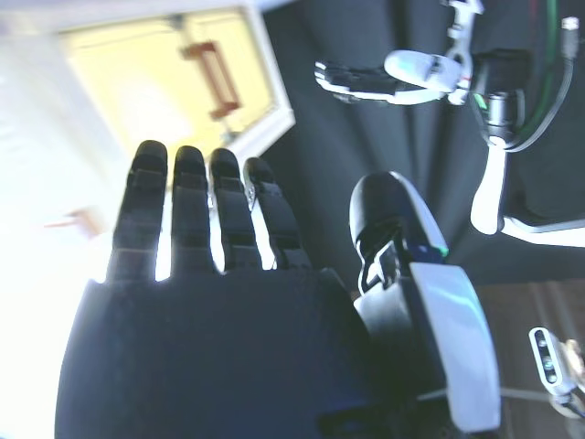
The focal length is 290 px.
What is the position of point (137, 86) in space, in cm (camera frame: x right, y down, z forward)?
(-10.2, -9.7, 18.4)

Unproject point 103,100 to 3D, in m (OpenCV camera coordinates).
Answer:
(-0.111, -0.079, 0.163)

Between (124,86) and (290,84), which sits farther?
(290,84)

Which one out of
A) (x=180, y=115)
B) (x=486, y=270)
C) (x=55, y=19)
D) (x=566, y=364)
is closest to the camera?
(x=55, y=19)

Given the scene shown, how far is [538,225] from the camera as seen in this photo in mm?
470

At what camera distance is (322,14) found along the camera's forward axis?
660 millimetres

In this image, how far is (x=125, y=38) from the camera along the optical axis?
175 mm

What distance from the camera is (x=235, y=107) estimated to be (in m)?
0.280

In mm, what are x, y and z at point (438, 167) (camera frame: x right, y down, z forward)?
(394, -186, 787)

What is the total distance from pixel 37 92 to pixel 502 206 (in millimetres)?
612

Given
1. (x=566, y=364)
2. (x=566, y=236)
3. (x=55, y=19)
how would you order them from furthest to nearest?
(x=566, y=236)
(x=566, y=364)
(x=55, y=19)

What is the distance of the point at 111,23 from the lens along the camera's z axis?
6.53 inches

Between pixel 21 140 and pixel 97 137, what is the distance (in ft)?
0.190

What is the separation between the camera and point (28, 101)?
15.2 centimetres

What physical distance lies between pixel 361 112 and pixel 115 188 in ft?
2.321

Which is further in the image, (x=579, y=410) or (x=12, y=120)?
(x=579, y=410)

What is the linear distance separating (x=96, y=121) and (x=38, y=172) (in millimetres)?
67

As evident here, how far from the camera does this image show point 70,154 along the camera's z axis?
167mm

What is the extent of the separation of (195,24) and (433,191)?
0.769m

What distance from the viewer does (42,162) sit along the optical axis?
17.9cm

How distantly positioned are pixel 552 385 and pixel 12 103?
521 millimetres

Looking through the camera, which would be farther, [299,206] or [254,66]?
[299,206]

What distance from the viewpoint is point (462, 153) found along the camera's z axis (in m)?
0.750
